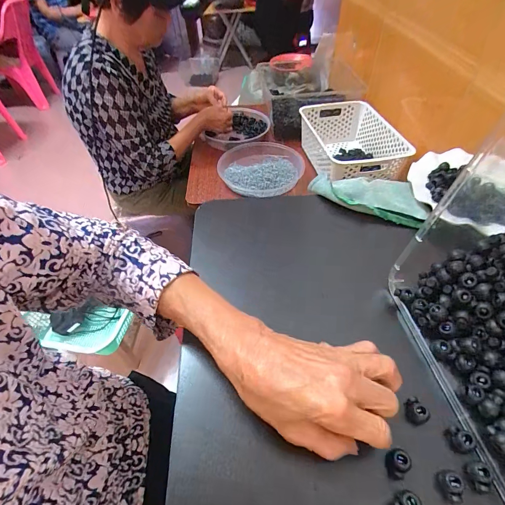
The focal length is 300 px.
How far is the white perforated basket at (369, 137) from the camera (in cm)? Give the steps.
Opposite edges: (302, 148), (415, 148)
Actual span ≈ 31.7 cm
Span in pixels = 415 - 302 = 113 px
Depth = focal length × actual span / span in pixels = 300 × 31.7 / 113 = 84.2 cm
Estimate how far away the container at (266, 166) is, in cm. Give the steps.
Opposite edges: (217, 169), (304, 169)
Actual span ≈ 25.2 cm
Span in pixels = 304 - 217 = 87 px
Depth = focal length × actual span / span in pixels = 300 × 25.2 / 87 = 86.9 cm
